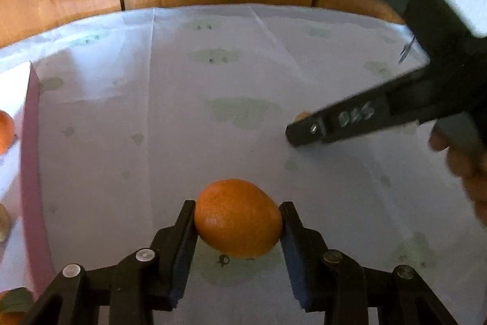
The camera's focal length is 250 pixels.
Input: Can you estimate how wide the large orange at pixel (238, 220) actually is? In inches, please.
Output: The large orange at pixel (238, 220) measures 1.5 inches across.
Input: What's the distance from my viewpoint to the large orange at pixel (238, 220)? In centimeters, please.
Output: From the viewpoint of this photo, the large orange at pixel (238, 220) is 9.4 centimeters away.
